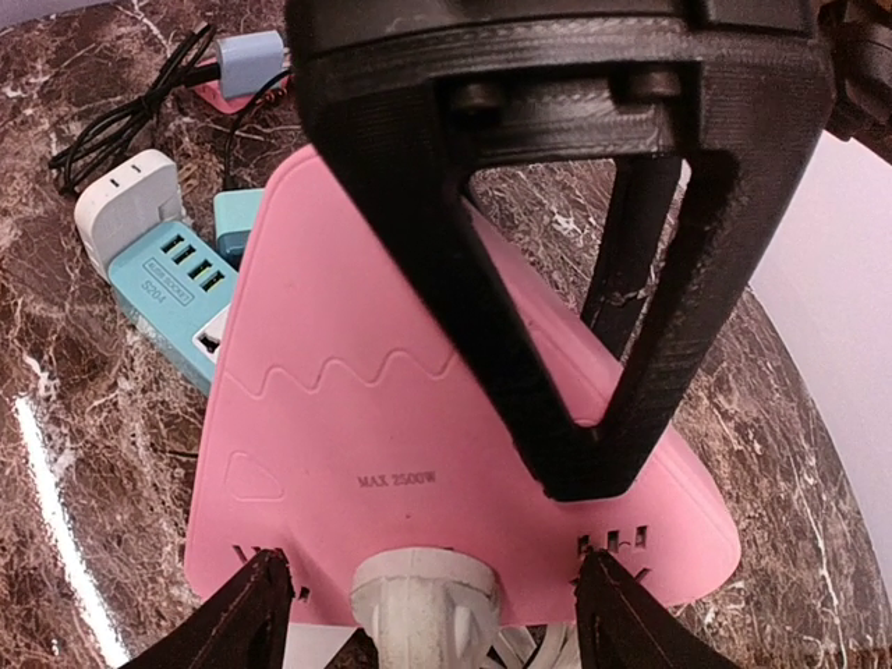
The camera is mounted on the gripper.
Input: Fill the blank with left or right so the sentence is correct for the camera view: 'The gripper is not to the ___ of the grey-white adapter.'
a) left
b) right
Output: a) left
Input: Which side of the teal power strip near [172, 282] is its far side from the gripper, right or left, as the camera sees it?
a) right
b) left
Output: b) left
